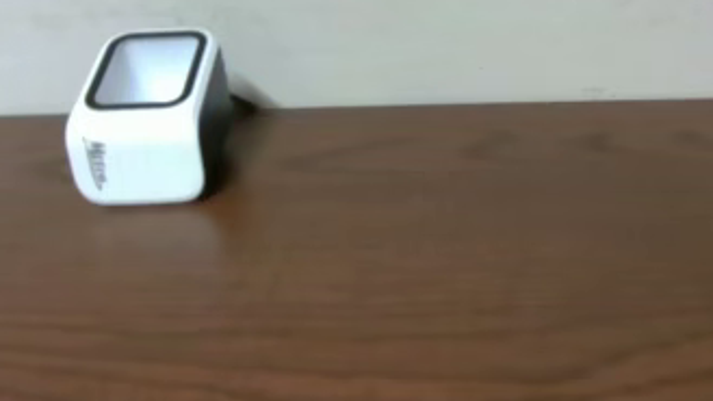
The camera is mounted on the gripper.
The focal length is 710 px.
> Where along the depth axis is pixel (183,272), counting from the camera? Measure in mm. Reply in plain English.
434 millimetres from the camera.
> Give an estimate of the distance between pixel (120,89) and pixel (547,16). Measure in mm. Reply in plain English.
The distance is about 326 millimetres.
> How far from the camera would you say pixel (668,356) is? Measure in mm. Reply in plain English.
It's 320 millimetres away.
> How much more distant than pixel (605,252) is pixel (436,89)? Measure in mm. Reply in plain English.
207 millimetres farther.
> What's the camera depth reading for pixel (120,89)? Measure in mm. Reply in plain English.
I'd estimate 511 millimetres.
